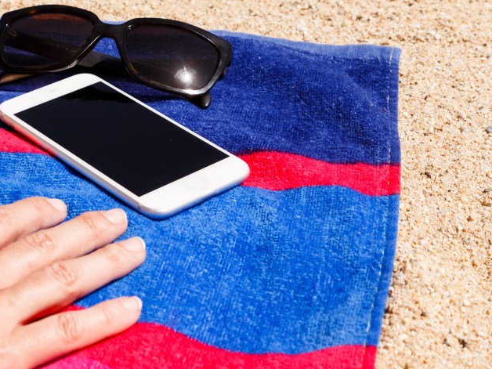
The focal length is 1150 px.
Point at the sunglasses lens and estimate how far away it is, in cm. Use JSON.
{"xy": [45, 40], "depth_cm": 68.2}
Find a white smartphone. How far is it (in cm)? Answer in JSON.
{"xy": [124, 143], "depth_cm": 60.1}
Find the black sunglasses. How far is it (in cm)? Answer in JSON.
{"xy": [133, 40], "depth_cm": 67.6}
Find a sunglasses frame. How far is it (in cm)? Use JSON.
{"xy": [120, 43], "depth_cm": 67.2}
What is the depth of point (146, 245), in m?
0.545
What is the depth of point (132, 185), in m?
0.569
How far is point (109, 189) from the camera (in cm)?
57.2
